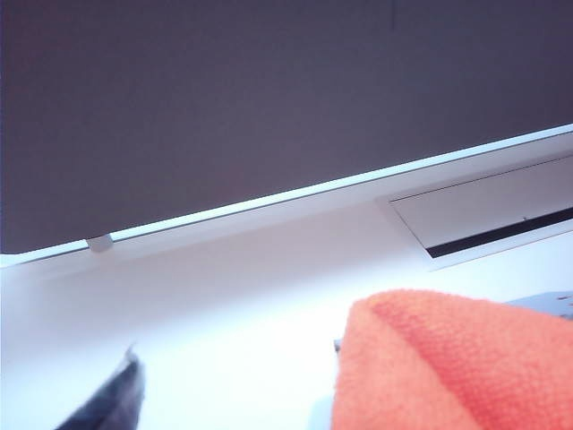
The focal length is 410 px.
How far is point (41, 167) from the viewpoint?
352 millimetres

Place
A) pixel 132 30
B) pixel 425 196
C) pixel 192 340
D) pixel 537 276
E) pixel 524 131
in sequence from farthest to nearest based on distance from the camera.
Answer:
1. pixel 524 131
2. pixel 425 196
3. pixel 537 276
4. pixel 192 340
5. pixel 132 30

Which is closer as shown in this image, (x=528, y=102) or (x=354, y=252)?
(x=354, y=252)

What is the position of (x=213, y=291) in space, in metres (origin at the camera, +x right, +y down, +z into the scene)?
(-0.076, 0.071, 0.384)

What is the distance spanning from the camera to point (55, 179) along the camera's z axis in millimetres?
363

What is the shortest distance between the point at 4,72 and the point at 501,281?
1.449 feet

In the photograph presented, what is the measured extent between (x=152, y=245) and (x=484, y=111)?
0.40 m

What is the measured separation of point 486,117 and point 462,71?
0.08 meters

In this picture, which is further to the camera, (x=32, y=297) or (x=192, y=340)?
(x=32, y=297)

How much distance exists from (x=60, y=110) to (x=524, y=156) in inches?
20.20

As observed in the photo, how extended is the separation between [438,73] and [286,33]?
6.63 inches

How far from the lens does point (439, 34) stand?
38.7 cm

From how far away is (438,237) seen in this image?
419 mm

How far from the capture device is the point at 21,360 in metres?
0.34

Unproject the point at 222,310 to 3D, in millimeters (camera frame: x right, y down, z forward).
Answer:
(-65, 85, 367)

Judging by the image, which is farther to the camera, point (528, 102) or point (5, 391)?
point (528, 102)

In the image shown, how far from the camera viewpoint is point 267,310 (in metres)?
0.36

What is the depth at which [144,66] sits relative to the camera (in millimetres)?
325

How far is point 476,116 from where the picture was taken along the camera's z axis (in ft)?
1.53

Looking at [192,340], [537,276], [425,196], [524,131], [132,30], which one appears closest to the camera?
[132,30]

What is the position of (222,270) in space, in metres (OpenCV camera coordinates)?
(-0.071, 0.054, 0.404)

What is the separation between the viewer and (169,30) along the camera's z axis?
0.31 m

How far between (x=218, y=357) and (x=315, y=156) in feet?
0.73
